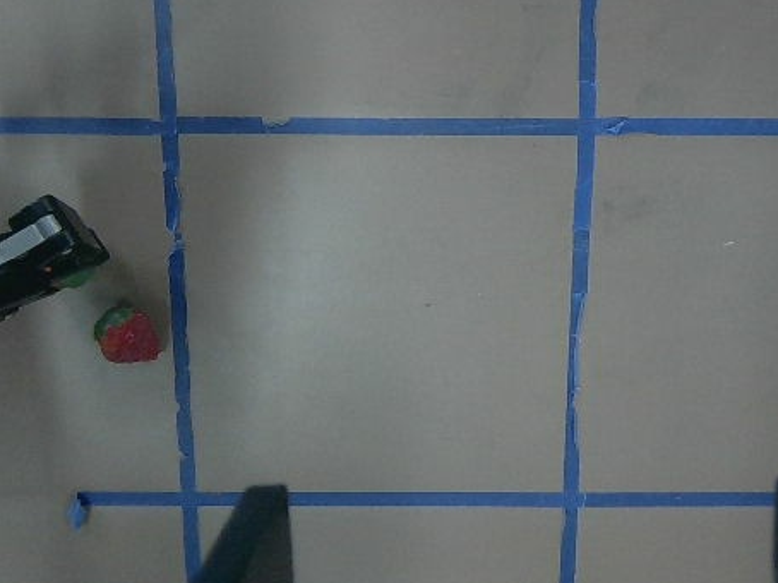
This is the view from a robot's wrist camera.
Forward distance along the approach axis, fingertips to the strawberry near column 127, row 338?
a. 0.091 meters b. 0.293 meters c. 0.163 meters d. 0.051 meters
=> b.
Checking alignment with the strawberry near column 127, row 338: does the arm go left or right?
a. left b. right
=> a.
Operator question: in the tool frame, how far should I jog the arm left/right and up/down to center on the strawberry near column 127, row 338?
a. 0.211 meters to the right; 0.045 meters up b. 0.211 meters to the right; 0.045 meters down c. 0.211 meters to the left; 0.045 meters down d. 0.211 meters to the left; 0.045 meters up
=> c.
